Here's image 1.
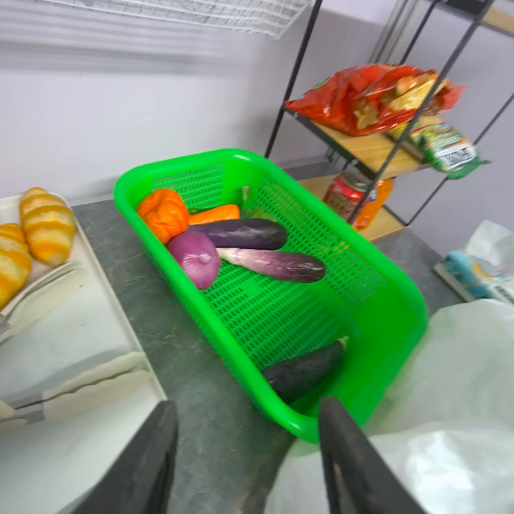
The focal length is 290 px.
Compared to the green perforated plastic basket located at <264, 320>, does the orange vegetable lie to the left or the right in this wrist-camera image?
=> Left.
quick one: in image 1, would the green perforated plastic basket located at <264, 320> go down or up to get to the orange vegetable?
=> Up.
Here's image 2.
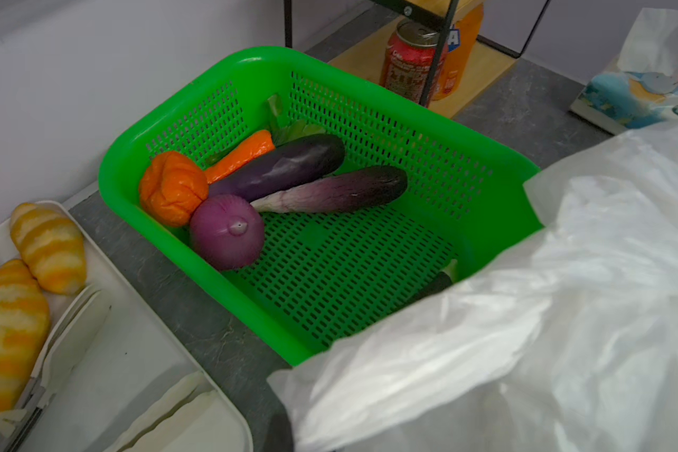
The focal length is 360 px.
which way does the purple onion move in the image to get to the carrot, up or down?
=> Up.
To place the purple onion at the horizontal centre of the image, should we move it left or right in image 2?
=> Right.
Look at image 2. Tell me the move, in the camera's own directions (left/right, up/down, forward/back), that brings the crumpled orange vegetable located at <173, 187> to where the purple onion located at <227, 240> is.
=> Right: 52 millimeters, down: 47 millimeters and back: 3 millimeters.
